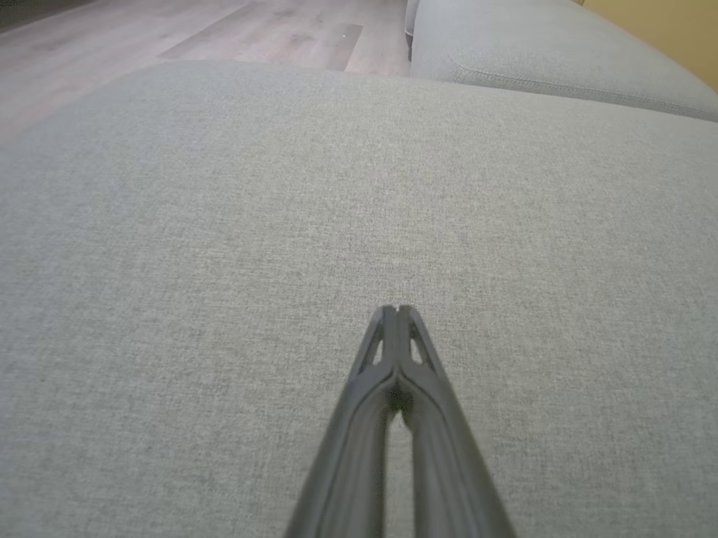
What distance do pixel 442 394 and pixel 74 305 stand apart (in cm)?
17.6

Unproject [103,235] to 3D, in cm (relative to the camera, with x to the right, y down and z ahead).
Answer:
(-13.2, -1.7, 20.1)

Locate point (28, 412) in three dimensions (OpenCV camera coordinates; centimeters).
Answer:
(-12.5, 5.5, 14.3)

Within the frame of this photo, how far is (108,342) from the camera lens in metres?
0.160

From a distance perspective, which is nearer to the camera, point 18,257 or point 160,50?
point 18,257

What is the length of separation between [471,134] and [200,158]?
7.75 inches

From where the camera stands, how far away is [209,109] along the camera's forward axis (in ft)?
1.005

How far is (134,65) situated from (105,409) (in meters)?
1.692

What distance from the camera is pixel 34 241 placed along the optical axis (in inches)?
7.86

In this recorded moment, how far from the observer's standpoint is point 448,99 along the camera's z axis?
1.127 ft

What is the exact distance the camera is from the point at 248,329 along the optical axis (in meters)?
0.164

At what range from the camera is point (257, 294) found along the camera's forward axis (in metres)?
0.175

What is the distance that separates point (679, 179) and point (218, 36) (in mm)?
2025

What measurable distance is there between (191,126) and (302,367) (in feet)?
0.720

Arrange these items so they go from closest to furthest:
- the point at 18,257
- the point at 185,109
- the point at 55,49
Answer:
the point at 18,257 → the point at 185,109 → the point at 55,49

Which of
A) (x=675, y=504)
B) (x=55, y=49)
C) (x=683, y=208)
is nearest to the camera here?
(x=675, y=504)

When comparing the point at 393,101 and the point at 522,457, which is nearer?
the point at 522,457

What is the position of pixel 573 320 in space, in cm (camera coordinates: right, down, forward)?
(10.3, 2.5, 16.6)

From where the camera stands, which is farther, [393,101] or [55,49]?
[55,49]

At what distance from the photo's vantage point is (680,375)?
0.149 m

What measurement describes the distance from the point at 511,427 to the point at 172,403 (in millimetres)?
133

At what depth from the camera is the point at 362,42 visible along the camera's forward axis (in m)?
1.851

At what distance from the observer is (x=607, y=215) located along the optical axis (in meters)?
0.216
